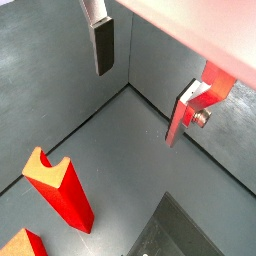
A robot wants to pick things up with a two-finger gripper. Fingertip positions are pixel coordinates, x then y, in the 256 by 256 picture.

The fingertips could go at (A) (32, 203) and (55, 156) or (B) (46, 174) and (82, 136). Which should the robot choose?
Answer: A

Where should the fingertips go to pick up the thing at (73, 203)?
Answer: [[22, 214], [91, 163]]

